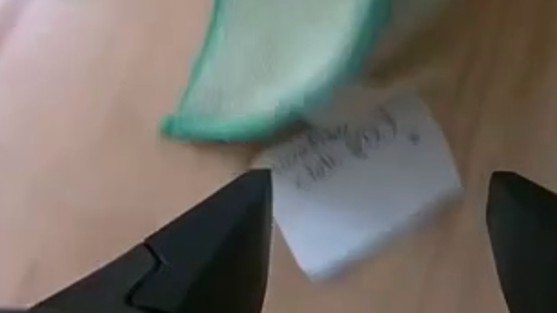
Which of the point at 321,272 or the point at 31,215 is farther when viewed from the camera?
the point at 31,215

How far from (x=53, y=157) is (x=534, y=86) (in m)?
0.137

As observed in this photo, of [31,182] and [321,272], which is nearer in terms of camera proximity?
[321,272]

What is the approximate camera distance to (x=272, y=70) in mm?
163

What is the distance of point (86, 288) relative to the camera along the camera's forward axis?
6.7 cm

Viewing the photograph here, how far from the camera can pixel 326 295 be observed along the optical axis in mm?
152

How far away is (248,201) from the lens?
3.53 inches

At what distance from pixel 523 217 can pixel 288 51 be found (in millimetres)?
92

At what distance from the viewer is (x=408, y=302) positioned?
148mm

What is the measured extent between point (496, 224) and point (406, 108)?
6.8 cm

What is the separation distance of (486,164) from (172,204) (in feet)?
0.280

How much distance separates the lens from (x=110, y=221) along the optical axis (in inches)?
6.68

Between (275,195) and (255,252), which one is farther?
(275,195)

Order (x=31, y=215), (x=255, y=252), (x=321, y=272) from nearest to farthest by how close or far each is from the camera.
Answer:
1. (x=255, y=252)
2. (x=321, y=272)
3. (x=31, y=215)

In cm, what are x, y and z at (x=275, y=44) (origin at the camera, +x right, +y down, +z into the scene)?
(-0.1, -3.1, 16.4)

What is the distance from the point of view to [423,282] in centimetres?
14.8

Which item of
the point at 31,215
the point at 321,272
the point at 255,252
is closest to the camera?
the point at 255,252

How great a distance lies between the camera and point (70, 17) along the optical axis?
0.189m

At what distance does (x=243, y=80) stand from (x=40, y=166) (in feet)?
0.210

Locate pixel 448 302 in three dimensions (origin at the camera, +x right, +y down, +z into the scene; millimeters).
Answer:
(42, 36, 146)

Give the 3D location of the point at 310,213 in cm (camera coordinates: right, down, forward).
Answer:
(0.9, 1.5, 15.8)

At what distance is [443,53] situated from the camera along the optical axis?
0.527 ft

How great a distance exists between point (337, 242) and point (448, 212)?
3.0cm
